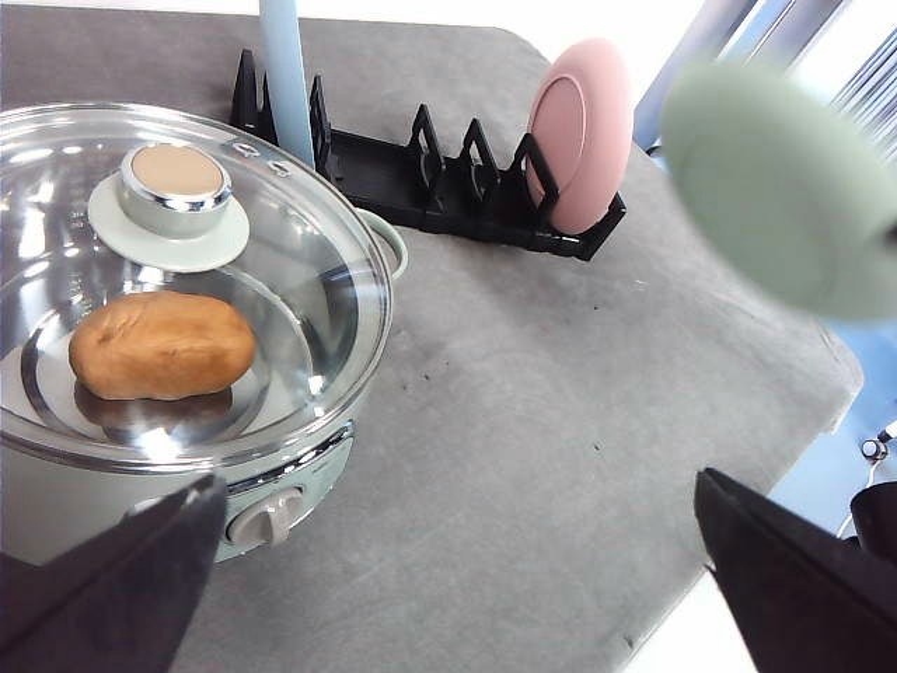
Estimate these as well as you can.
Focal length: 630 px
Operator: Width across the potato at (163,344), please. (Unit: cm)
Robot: 6.2cm.
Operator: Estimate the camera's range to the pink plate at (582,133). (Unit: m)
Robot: 0.636m.
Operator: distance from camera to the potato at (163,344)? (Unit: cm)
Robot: 34.5cm.
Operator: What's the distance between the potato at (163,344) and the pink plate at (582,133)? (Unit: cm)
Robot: 45.3cm.
